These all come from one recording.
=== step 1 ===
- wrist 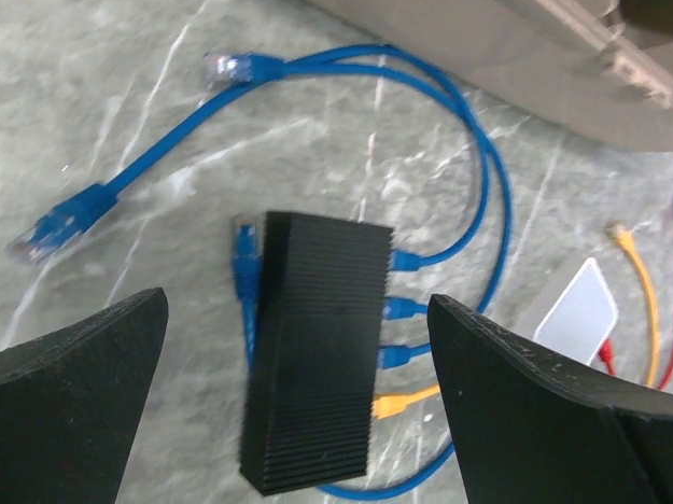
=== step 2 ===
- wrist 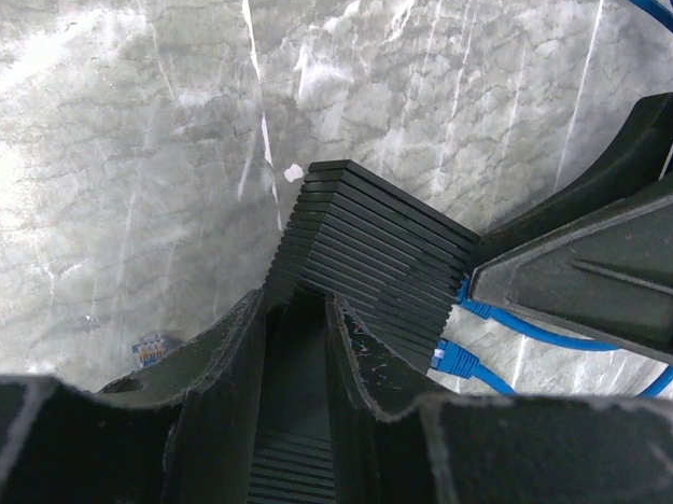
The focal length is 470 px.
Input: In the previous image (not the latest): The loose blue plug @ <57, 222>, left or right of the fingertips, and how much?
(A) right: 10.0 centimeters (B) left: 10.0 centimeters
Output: B
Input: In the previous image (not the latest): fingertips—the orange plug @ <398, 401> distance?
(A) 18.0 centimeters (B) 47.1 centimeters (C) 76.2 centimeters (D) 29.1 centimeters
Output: A
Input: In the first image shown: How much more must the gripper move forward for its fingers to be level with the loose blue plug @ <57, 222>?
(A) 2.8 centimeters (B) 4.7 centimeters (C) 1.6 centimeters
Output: B
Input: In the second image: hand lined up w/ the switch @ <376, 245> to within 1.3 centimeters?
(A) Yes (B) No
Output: B
